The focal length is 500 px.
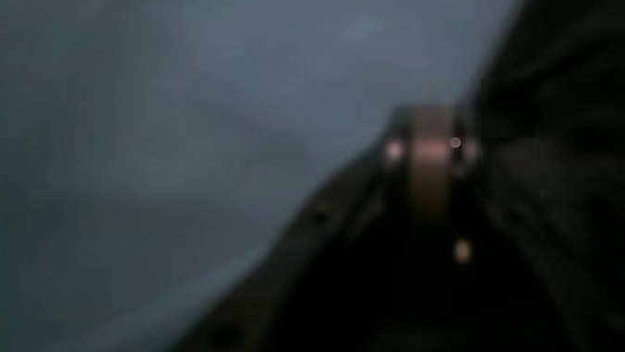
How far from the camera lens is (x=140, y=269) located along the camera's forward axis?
8.99 inches

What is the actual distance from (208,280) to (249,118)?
2.62 inches

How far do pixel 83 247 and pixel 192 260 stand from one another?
0.048 meters

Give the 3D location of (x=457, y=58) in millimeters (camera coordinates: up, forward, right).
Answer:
(45, 183, 55)

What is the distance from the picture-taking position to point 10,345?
0.245 metres

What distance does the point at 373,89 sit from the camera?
19.6 centimetres

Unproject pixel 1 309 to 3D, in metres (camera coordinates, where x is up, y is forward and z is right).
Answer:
(-0.057, 0.247, -0.127)

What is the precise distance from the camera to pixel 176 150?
226 millimetres

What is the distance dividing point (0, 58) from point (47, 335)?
4.88 inches

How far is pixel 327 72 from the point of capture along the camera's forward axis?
205 mm

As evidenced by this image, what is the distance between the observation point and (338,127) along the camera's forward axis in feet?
0.658

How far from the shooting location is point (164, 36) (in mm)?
231

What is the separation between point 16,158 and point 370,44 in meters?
0.162

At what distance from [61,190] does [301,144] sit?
10.6 cm

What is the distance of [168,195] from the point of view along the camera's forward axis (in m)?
0.226

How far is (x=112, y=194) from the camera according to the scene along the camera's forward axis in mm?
234

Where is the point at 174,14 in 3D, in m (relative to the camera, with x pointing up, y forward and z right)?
(0.068, 0.231, -0.055)

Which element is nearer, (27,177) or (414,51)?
(414,51)
